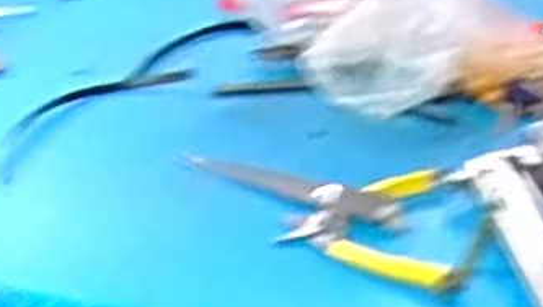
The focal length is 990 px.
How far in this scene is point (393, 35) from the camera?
84.9 centimetres

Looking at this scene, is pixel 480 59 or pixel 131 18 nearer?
pixel 480 59

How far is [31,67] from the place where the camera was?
0.977 meters

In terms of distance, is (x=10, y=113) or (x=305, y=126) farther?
(x=10, y=113)

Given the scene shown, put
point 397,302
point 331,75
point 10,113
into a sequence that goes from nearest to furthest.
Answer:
point 397,302, point 331,75, point 10,113

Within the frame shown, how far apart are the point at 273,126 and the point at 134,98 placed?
0.133 meters

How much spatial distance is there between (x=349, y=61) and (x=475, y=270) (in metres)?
0.225

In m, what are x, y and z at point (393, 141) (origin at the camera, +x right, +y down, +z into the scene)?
(0.102, -0.010, 0.837)

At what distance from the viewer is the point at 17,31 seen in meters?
1.027

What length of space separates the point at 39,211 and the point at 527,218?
44.7 centimetres

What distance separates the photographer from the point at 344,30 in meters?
0.830

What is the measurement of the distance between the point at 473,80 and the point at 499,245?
23.0 centimetres

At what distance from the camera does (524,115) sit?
2.802 feet

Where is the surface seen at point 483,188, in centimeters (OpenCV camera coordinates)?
(15.2, 2.5, 72.8)

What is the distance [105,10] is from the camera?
1.073 m

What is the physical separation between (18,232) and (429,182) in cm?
40.2

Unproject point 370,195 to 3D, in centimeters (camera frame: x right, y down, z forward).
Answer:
(7.3, 3.0, 73.7)

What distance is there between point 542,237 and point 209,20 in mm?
478

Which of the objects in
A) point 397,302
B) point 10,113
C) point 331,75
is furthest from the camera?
point 10,113

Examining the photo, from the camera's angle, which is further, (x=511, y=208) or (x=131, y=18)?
(x=131, y=18)

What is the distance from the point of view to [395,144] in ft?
2.739

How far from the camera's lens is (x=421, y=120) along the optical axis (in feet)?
2.808

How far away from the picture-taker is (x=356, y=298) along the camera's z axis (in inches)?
26.19
